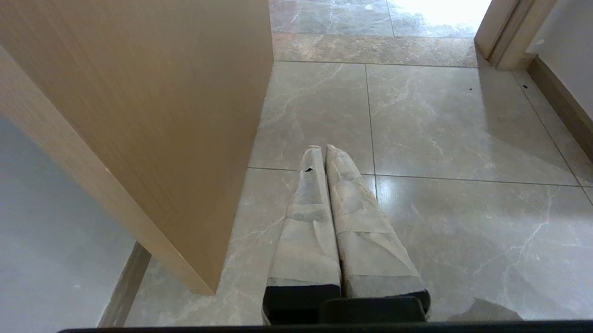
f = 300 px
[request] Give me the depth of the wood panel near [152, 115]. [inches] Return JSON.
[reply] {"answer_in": 16.4}
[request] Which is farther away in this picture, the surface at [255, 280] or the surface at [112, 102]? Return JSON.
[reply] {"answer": "surface at [255, 280]"}
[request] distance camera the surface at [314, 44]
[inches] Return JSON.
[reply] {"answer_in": 56.0}
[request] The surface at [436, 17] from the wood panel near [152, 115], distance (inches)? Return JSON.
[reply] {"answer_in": 64.7}
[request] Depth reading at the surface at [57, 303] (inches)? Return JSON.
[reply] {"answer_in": 20.9}
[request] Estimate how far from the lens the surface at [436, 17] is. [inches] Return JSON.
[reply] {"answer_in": 61.4}
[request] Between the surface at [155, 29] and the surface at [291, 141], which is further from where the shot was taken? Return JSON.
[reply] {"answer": "surface at [291, 141]"}
